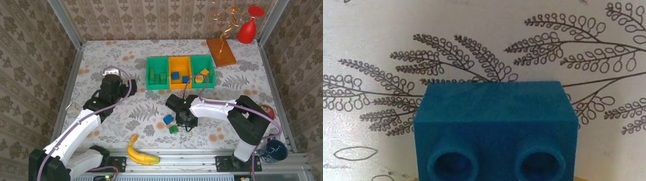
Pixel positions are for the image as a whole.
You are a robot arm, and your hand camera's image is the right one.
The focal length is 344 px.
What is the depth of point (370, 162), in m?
0.090
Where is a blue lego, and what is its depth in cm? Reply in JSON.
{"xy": [496, 162], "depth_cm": 6.9}
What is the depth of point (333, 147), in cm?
8.8
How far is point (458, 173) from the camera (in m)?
0.069
